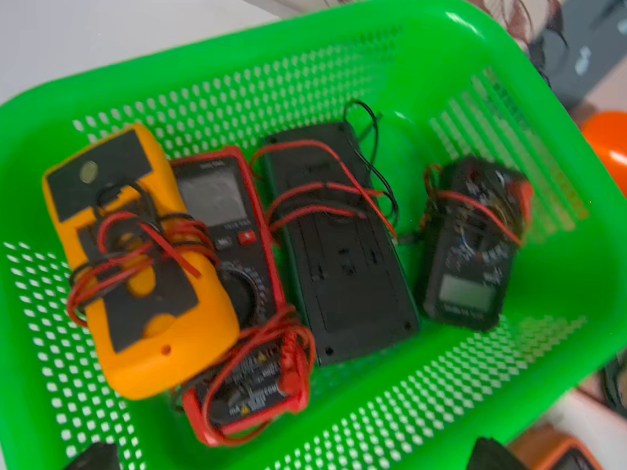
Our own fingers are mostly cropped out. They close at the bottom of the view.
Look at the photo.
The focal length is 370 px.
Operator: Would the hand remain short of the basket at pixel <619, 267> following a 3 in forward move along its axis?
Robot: Yep
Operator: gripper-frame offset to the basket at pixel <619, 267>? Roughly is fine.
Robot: Right: 21 cm, down: 3 cm, forward: 15 cm
